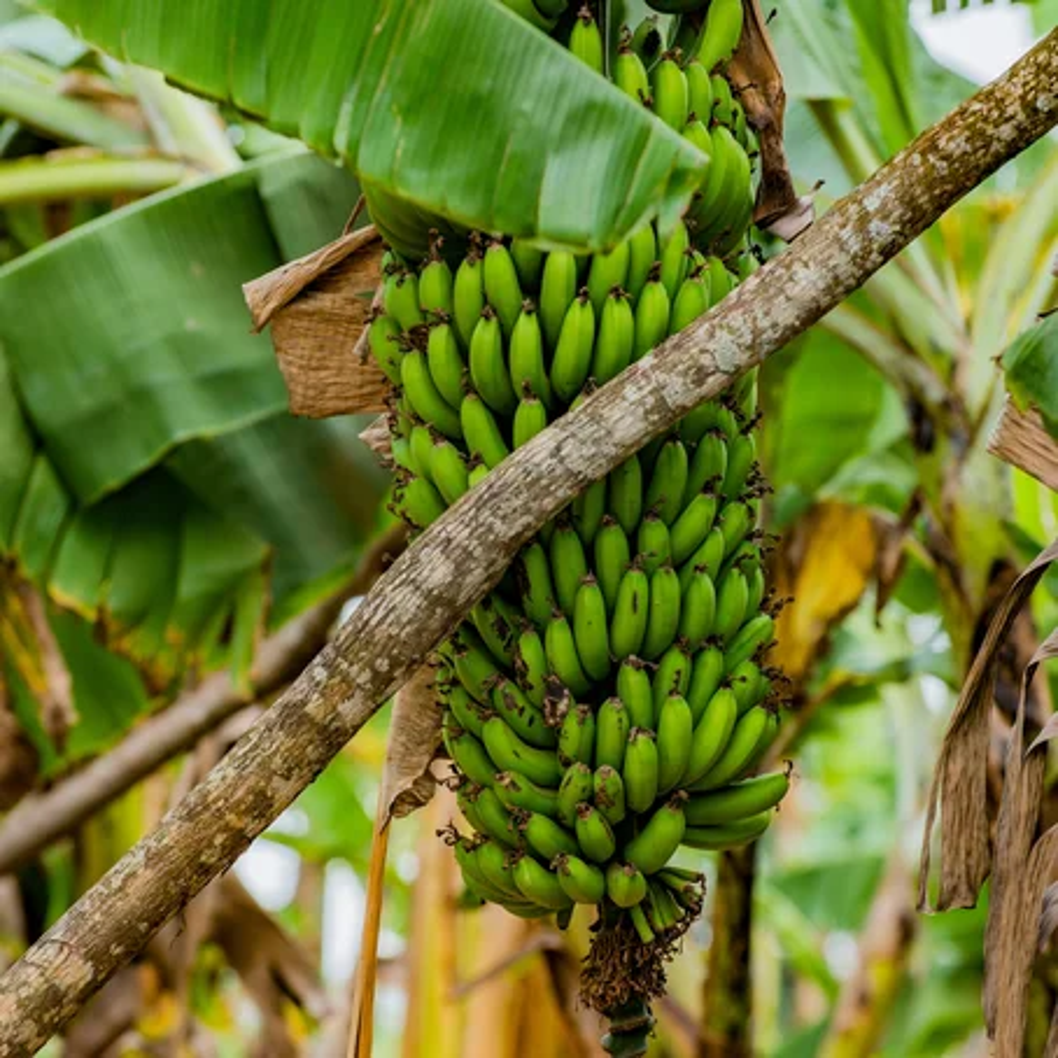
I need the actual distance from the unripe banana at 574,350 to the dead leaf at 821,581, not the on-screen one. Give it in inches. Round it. approximately 55 in
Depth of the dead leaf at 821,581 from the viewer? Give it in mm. approximately 3548 mm
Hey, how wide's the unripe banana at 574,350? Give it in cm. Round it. approximately 4 cm
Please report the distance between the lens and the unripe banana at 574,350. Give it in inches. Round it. approximately 89 in
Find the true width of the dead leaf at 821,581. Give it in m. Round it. approximately 0.15 m
